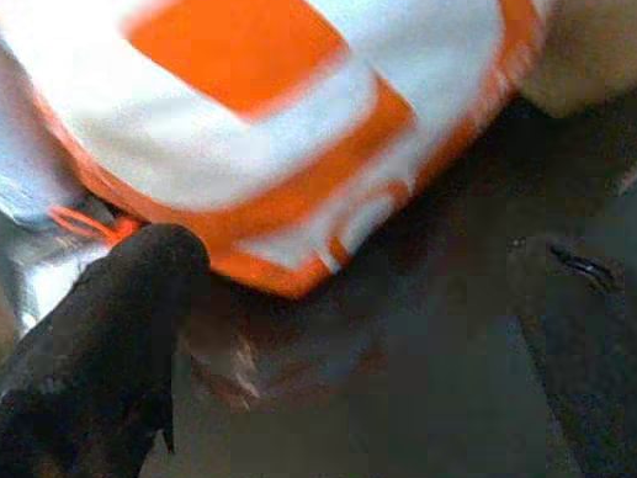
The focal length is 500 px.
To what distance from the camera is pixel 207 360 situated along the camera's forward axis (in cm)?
29.0

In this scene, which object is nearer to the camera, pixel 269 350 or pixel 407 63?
pixel 407 63

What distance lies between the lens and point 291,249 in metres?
0.270

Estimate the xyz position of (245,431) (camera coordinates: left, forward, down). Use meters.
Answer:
(0.039, 0.272, 0.103)

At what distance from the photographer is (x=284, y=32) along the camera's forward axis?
17.0 cm

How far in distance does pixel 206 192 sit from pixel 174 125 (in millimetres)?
39

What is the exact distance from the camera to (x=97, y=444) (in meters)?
0.063

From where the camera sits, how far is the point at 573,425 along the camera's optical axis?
78 millimetres

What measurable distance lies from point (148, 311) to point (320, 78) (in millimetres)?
138

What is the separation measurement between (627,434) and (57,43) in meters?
0.188

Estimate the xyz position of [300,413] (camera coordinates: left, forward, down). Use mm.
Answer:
(10, 275, 94)

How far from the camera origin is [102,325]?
0.214 ft

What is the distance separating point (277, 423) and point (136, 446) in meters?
0.214

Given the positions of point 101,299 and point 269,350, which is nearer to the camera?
point 101,299

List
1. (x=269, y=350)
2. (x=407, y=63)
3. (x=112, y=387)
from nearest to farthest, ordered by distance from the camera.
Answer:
(x=112, y=387) < (x=407, y=63) < (x=269, y=350)

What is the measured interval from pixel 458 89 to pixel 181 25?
5.93 inches

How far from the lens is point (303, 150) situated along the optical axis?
0.212 metres

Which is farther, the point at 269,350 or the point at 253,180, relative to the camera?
the point at 269,350

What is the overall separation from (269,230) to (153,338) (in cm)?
17.5

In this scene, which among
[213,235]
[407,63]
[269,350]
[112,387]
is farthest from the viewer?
[269,350]

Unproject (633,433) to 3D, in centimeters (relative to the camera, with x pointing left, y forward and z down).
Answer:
(-4.1, 6.7, 2.5)

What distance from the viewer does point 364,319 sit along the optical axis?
0.300 meters

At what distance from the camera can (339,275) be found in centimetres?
31.5
